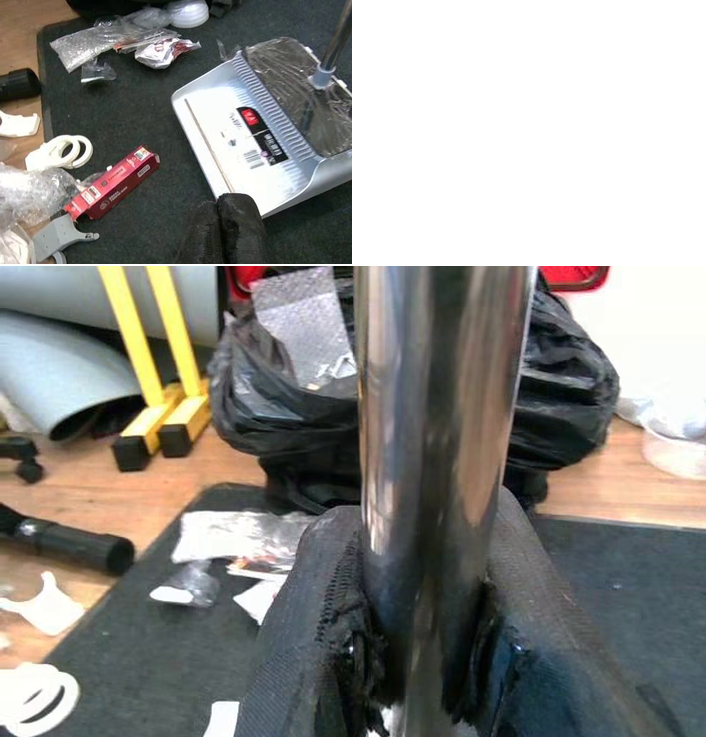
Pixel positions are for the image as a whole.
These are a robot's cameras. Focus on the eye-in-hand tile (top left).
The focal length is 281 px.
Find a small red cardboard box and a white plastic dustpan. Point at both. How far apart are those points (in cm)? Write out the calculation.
Small red cardboard box: at (112, 184), depth ≈ 38.1 cm
White plastic dustpan: at (256, 145), depth ≈ 38.8 cm
Gap across the image ≈ 20.4 cm
Depth gap = 38.8 − 38.1 = 0.7 cm
Total distance = √(gap across the image² + depth gap²) = √(20.4² + 0.7²) = 20.4 cm
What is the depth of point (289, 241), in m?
0.37
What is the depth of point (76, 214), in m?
0.36
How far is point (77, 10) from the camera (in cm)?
64.4
